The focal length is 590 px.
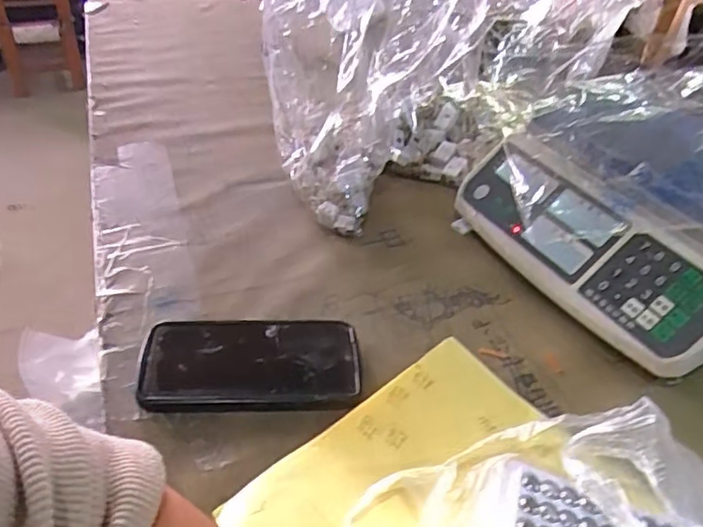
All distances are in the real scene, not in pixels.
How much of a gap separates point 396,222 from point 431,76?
20.1 centimetres

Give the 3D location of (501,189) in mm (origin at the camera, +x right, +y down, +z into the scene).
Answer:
(151, -74, 591)

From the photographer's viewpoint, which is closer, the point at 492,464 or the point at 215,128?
the point at 492,464

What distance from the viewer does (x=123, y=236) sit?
1.875 feet

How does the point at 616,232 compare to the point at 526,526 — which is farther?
the point at 616,232

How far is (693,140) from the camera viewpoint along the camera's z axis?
558 mm

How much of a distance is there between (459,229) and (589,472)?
0.331 m

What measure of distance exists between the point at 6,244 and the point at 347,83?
1.436 m

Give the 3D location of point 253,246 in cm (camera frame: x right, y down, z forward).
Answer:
(-9.6, -1.6, 57.4)

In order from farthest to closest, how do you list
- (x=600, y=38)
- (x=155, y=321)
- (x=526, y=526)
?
1. (x=600, y=38)
2. (x=155, y=321)
3. (x=526, y=526)

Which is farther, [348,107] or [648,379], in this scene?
[348,107]

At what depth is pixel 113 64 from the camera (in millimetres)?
871

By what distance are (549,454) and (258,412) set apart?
0.208 meters

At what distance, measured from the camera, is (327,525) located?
0.371m

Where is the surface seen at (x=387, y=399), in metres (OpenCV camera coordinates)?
(0.026, 0.098, 0.426)

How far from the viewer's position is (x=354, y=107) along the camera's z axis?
616 mm

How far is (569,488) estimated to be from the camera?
1.170 feet

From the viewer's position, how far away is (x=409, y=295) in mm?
547

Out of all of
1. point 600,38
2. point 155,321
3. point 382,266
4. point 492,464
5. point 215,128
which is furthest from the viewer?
point 600,38

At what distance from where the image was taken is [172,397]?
431 mm

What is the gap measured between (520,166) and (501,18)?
1.844 feet

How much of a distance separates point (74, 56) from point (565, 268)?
7.011 ft

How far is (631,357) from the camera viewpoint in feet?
1.600
